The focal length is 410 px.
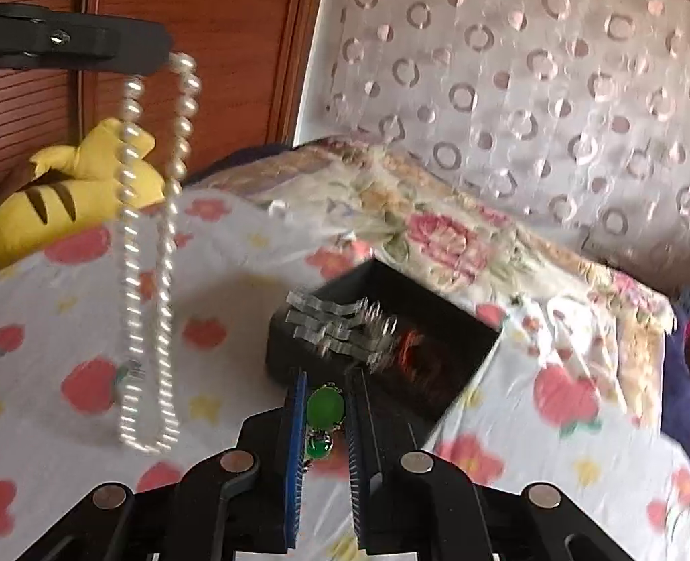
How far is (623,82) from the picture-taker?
4.658ft

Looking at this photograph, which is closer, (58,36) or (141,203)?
(58,36)

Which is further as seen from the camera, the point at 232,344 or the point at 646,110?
the point at 646,110

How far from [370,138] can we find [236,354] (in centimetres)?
209.0

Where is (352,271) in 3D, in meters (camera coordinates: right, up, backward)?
(0.006, 0.007, -0.335)

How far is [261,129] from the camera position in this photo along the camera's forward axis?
1.30m

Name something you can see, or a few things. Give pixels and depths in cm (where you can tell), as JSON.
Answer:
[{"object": "black jewelry box", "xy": [435, 351], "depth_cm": 33.1}, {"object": "flowered sheet", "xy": [13, 364], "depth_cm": 23.8}, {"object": "pearl necklace", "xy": [168, 243]}]

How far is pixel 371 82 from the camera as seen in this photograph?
2.05 m

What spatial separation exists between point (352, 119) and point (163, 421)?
7.227ft

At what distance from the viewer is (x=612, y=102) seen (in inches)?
58.87

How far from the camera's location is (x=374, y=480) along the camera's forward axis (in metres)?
0.08

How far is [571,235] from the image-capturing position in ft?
6.21

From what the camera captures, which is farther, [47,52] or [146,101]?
[146,101]

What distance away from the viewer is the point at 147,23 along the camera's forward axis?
0.334ft

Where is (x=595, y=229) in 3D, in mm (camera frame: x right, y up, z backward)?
(1270, 255, -1805)

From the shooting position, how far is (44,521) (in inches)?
6.42

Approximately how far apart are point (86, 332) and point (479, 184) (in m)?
2.04

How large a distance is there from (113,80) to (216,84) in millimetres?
351
